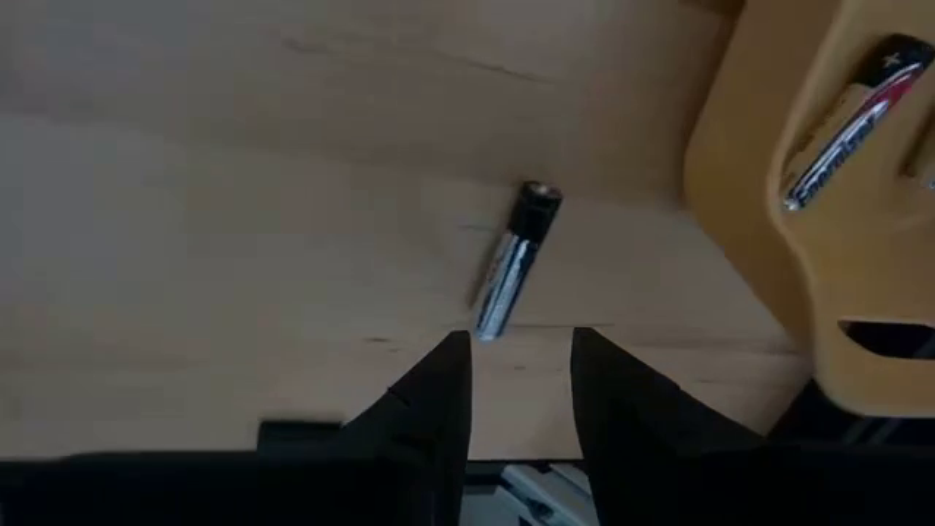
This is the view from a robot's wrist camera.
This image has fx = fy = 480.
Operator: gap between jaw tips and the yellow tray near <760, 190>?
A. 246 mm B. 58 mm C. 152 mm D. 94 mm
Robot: B. 58 mm
